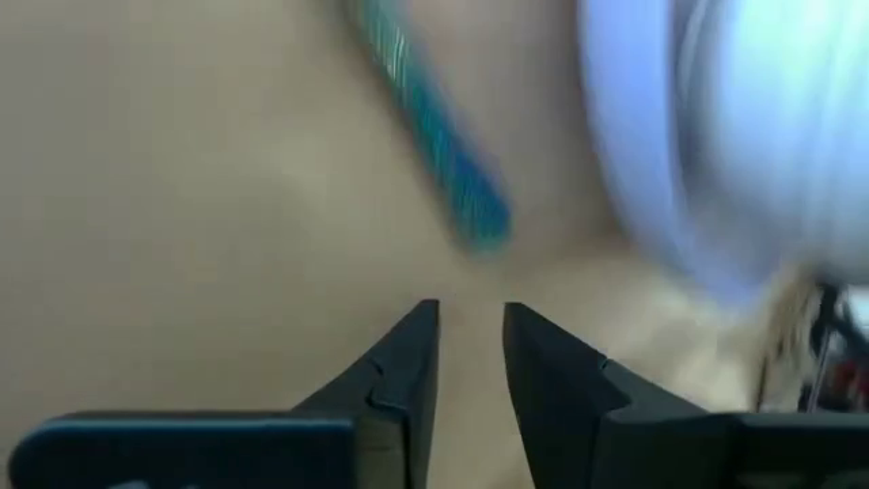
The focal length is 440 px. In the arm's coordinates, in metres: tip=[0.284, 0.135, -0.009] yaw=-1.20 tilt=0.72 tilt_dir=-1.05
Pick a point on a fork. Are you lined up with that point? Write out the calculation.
Fork: at (433, 128)
Spot straight below the gripper: (405, 293)
Offset right in the image ≈ 0.003 m
Offset up in the image ≈ 0.047 m
Image right, in the arm's axes = (cos(yaw), sin(yaw)) = (cos(-1.20), sin(-1.20)) = (0.362, -0.932)
Image up, in the arm's axes = (-sin(yaw), cos(yaw)) = (0.932, 0.362)
Move = offset right · image right + offset up · image up = 0.003 · (0.362, -0.932) + 0.047 · (0.932, 0.362) = (0.045, 0.014) m
New position = tip + move = (0.284, 0.135) + (0.045, 0.014) = (0.329, 0.149) m
Length of the move = √(0.045² + 0.014²) = 0.047 m
Lined up (within 0.02 m)? 0.047 ≥ 0.02, so no
